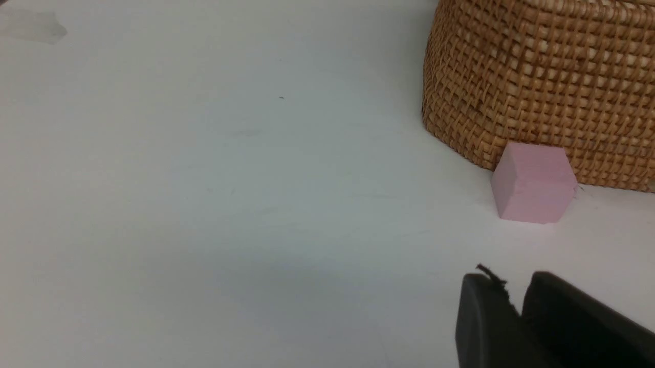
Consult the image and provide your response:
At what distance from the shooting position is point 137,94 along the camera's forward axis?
37.4 centimetres

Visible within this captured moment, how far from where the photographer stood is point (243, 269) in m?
0.259

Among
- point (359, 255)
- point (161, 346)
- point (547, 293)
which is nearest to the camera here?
point (547, 293)

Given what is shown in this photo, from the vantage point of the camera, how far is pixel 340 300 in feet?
0.815

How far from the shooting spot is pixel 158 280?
0.250 meters

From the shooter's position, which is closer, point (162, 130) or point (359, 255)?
point (359, 255)

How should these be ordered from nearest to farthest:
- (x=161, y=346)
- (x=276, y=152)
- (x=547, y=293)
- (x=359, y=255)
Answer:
(x=547, y=293), (x=161, y=346), (x=359, y=255), (x=276, y=152)

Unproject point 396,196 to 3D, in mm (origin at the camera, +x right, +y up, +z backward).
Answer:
(45, -4, -310)

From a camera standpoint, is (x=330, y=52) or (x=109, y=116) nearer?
(x=109, y=116)

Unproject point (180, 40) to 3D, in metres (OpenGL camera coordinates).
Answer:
(-0.142, 0.142, -0.442)

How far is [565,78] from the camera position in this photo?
0.274 meters

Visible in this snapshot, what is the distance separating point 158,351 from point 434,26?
304mm

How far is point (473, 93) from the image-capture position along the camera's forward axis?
308mm

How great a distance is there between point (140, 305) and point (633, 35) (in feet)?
0.987

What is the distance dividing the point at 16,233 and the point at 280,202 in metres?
0.152

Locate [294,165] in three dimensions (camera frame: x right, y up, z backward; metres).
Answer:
(-0.025, 0.017, -0.325)

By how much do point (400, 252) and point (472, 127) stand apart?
4.21 inches

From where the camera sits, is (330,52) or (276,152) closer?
(276,152)

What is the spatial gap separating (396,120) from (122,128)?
0.686 ft

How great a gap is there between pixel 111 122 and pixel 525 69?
0.944 ft

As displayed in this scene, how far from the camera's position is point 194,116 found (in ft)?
1.174

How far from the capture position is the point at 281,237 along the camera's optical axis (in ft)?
0.910

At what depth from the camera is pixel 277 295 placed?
0.813ft
